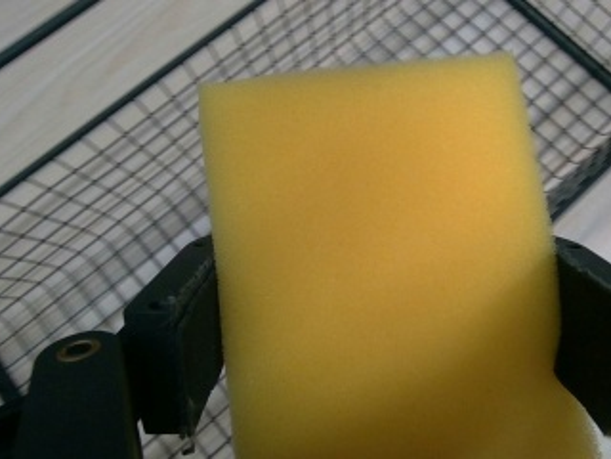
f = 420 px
Check which of pixel column 608, row 138 and the yellow sponge at column 379, row 268 is farther from the camera.
1. the yellow sponge at column 379, row 268
2. pixel column 608, row 138
-> 2.
I need to know: is pixel column 520, row 264 nearer the camera than pixel column 69, row 431 is?
1. No
2. Yes
-> 1.
Pixel column 121, row 207 or pixel column 480, row 146, farther from camera?
1. pixel column 480, row 146
2. pixel column 121, row 207
-> 2.
Determine whether pixel column 329, row 345 is located at a distance greater than 12 cm from the camera.
1. No
2. Yes
-> 1.
